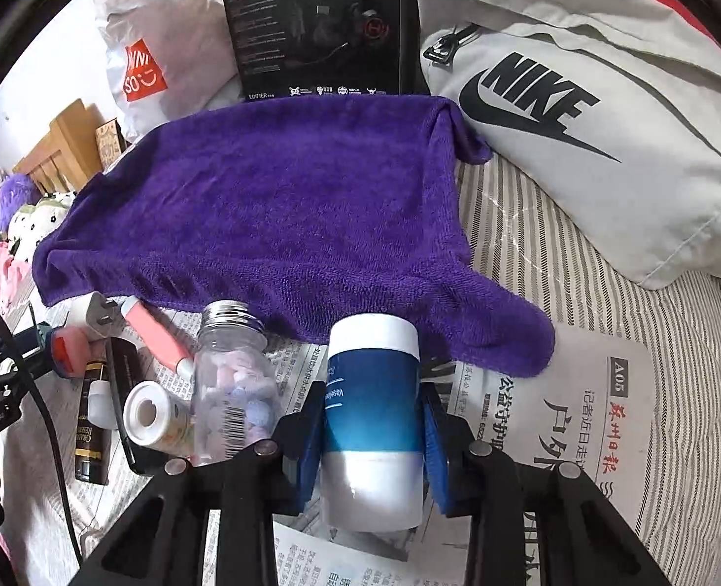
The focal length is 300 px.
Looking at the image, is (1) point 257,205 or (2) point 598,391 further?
(1) point 257,205

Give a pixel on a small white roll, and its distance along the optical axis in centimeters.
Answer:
[150,417], 9.7 centimeters

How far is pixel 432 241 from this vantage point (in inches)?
4.96

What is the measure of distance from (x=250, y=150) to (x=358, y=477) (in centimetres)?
27.3

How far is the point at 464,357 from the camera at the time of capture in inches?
4.96

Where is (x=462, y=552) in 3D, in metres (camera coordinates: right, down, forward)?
(0.040, 0.102, 0.082)

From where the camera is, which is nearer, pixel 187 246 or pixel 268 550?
pixel 268 550

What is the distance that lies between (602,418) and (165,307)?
0.245 m

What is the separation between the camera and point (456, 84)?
212 millimetres

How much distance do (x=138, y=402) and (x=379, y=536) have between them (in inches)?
4.54

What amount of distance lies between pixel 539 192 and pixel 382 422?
0.213 m

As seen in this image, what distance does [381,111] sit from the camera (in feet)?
0.754

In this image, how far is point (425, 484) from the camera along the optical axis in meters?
0.100

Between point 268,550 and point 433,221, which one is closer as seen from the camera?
point 268,550

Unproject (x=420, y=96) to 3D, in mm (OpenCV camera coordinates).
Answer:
(49, -171, 218)

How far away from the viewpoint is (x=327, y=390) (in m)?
0.101

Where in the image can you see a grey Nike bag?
(603, 126)

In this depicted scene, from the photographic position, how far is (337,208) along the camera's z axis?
18.7 cm

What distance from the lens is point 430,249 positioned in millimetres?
123
